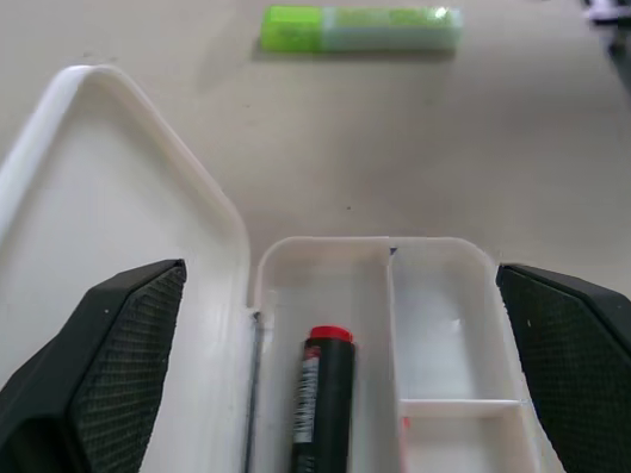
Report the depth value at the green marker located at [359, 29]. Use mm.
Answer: 276 mm.
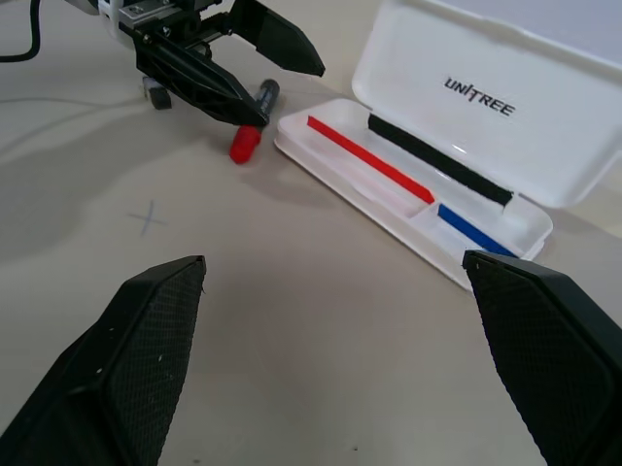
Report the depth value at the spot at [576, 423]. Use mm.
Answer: 61 mm.
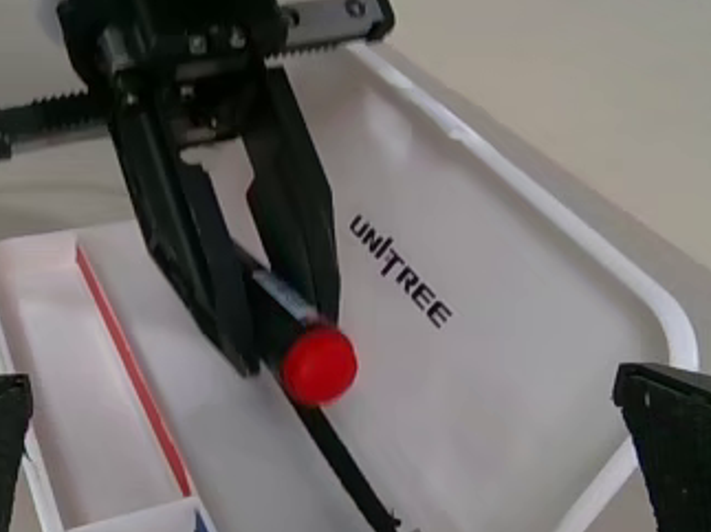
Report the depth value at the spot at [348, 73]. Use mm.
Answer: 264 mm.
